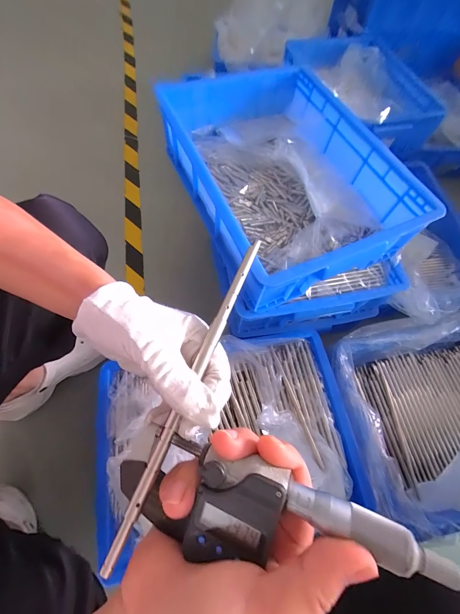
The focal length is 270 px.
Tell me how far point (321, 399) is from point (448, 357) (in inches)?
12.97

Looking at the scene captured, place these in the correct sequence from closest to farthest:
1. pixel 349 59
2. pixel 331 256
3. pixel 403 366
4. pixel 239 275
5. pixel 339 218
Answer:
pixel 239 275
pixel 331 256
pixel 339 218
pixel 403 366
pixel 349 59

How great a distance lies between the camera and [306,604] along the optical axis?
0.106 m

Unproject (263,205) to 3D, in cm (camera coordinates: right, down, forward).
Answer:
(5.9, -17.8, 47.4)

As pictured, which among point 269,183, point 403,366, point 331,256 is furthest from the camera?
point 403,366

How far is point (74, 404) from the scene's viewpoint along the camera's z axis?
595 millimetres

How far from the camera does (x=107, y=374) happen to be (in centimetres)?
46.8

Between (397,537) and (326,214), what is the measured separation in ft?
1.352

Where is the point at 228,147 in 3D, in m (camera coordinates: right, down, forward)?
(-0.004, -0.294, 0.497)

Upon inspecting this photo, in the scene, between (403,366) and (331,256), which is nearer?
(331,256)

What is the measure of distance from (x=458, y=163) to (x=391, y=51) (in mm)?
366

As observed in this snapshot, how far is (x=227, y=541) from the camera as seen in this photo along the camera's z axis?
13.2 cm

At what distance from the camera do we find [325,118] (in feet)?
1.590

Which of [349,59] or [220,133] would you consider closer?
[220,133]

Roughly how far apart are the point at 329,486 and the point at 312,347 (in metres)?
0.224

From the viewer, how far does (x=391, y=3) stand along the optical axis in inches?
27.03

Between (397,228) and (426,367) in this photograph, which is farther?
(426,367)

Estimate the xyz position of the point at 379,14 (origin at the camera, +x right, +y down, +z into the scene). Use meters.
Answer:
(0.397, -0.773, 0.712)

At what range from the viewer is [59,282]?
8.03 inches

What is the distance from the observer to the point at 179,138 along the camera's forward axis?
430mm

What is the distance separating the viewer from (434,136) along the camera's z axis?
79.3cm

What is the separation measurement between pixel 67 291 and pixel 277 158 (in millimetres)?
443

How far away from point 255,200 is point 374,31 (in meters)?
0.695
